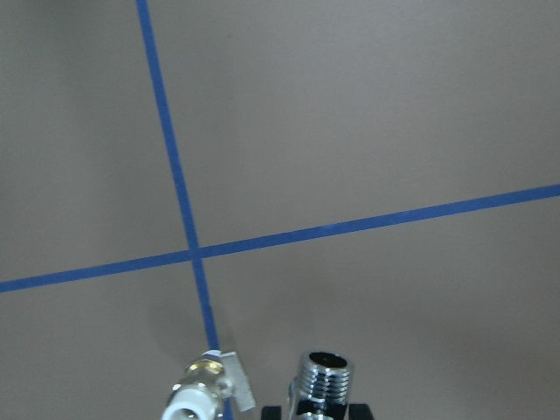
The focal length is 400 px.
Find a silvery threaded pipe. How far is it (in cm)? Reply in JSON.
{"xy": [319, 389], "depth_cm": 14.4}
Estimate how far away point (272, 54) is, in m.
0.36
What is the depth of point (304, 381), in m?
0.15
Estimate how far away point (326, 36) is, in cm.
35.3
